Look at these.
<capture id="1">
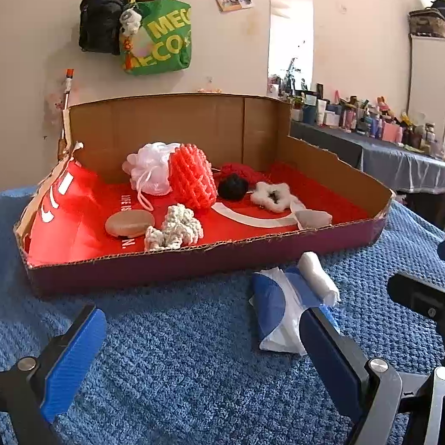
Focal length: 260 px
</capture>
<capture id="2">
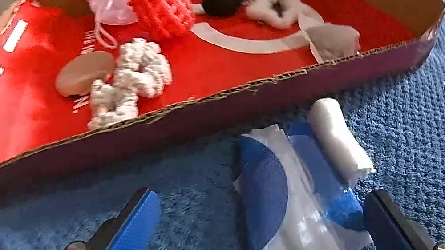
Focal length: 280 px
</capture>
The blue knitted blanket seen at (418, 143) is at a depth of 161 mm.
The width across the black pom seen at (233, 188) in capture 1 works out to 39 mm.
